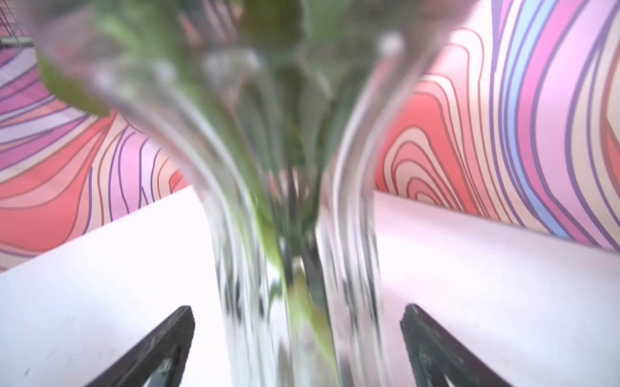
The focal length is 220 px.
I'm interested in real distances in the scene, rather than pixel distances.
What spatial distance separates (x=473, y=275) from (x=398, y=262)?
7.4cm

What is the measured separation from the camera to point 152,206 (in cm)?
44.5

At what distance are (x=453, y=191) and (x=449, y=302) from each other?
0.670ft

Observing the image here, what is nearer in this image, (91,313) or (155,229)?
(91,313)

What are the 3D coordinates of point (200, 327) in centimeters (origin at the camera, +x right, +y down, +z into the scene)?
(-9.8, 12.6, 21.7)

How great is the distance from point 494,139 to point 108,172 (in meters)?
0.673

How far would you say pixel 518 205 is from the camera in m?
0.305

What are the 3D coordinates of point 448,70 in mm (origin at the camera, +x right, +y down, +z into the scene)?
(212, -161, 303)

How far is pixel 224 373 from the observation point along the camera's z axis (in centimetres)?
18.2

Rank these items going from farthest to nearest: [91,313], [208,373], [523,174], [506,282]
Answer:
1. [523,174]
2. [91,313]
3. [506,282]
4. [208,373]

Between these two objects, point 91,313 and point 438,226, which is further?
point 438,226

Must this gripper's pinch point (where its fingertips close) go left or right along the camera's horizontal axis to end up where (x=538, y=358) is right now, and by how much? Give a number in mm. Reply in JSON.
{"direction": "right", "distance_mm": 187}

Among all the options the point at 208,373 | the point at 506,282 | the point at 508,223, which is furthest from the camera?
the point at 508,223

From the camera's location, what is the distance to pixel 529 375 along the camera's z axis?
0.159 meters

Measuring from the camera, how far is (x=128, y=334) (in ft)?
0.719

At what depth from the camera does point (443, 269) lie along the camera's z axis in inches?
9.53

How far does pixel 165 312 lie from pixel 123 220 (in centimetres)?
26.6

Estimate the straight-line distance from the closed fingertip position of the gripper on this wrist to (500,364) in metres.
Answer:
0.188

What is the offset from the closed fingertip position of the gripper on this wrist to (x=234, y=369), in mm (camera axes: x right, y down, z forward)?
(-52, 89, 88)

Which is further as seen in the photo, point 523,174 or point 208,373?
point 523,174

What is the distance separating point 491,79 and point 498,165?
109 mm

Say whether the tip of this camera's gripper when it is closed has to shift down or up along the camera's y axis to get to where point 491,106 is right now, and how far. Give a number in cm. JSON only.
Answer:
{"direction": "up", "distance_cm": 15.8}

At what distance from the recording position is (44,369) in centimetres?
20.0

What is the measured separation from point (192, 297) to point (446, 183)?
15.72 inches

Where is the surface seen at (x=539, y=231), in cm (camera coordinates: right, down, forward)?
(33.4, 4.9, 29.8)

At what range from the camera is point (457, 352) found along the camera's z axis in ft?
0.217

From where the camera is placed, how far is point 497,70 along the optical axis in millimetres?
273
